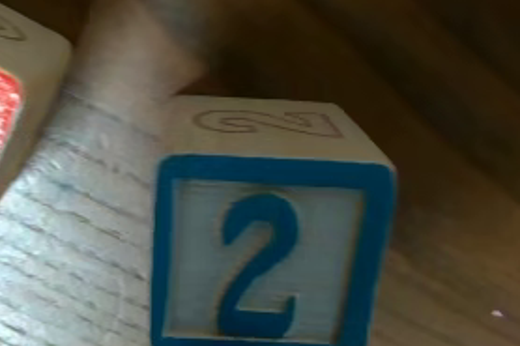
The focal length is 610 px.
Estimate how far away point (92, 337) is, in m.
0.116
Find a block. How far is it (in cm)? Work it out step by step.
Pixel: (277, 178)
Edge pixels: (156, 227), (388, 236)
Apparent span = √((388 − 156)² + (236 − 227)²) = 232 px
True span ≈ 2.9 cm
Depth = focal length × true span / apparent span = 610 × 2.9 / 232 = 7.6 cm
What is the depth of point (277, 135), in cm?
8.0
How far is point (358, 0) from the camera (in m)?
0.095
